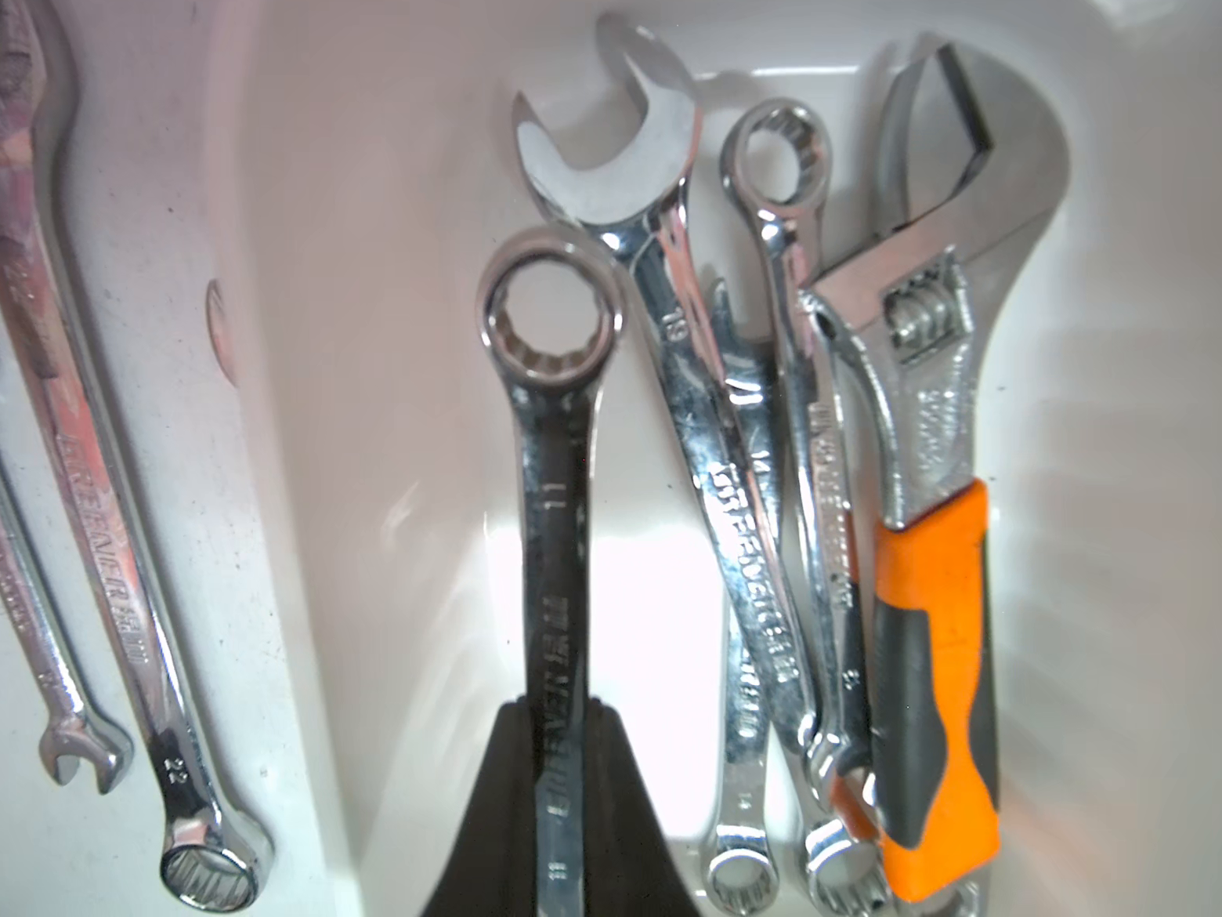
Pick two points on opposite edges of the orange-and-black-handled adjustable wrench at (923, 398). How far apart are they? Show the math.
True size ≈ 16.9 cm
Edges: (880, 823), (960, 47)
Size in the image = √((960 - 880)² + (823 - 47)²) = 780 px
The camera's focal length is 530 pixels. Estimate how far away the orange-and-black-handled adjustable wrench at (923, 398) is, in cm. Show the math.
Depth = focal length · true size / size in the image = 530 · 16.9 / 780 = 11.5 cm
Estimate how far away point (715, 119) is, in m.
0.11
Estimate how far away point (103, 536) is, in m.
0.15
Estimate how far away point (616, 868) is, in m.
0.06
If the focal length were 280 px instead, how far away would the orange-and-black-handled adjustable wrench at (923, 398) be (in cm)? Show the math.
Depth = focal length · true size / size in the image = 280 · 16.9 / 780 = 6.1 cm
